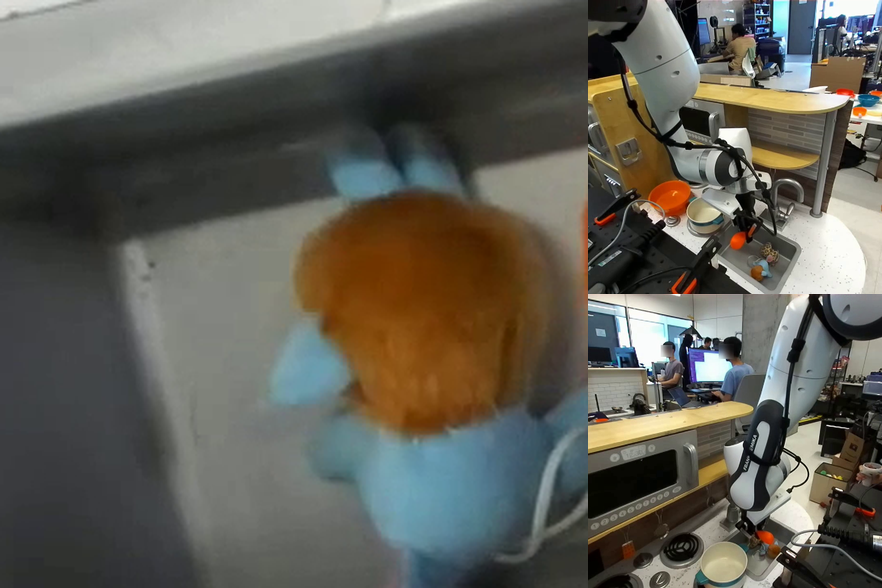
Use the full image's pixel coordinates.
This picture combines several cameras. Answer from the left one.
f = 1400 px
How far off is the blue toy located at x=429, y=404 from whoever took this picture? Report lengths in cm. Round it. approximately 24 centimeters
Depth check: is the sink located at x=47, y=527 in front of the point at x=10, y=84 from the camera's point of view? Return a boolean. false
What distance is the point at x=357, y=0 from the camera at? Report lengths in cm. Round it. approximately 20 centimeters
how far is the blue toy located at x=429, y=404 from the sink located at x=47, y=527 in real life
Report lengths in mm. approximately 77 millimeters
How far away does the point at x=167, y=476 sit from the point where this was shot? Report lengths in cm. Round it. approximately 30 centimeters
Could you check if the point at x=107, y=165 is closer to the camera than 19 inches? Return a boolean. true
